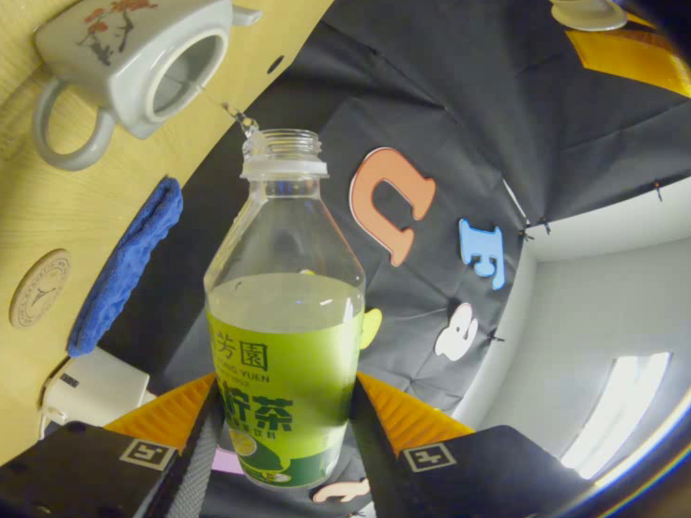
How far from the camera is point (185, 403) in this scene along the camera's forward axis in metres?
0.093

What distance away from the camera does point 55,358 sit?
278 mm

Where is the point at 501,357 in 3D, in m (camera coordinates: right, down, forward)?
(1.231, 0.849, 1.983)

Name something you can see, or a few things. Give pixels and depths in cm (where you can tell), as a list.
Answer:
- teapot lid (585, 6)
- round coaster (40, 288): 18.3 cm
- green-labelled water bottle (284, 341)
- folded blue cloth (126, 266)
- open white teapot (138, 53): 5.0 cm
- white box (97, 386): 32.7 cm

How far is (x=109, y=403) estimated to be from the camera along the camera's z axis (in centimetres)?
31.6

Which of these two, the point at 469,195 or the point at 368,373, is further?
the point at 469,195

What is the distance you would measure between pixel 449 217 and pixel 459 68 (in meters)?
0.637

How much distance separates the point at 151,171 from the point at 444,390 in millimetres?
1331

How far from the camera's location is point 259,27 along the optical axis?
0.948ft

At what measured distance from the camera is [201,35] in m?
0.065

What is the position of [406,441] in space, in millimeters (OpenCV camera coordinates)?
(23, 67, 80)

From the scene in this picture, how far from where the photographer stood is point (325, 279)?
9.5 cm

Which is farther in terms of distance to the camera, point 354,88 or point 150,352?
point 354,88

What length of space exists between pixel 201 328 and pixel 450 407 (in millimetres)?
1171

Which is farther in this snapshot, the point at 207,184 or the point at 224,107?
the point at 207,184

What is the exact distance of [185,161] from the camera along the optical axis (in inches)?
19.29

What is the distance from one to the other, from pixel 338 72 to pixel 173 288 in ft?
2.920

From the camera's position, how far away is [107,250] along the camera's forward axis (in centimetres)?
35.7
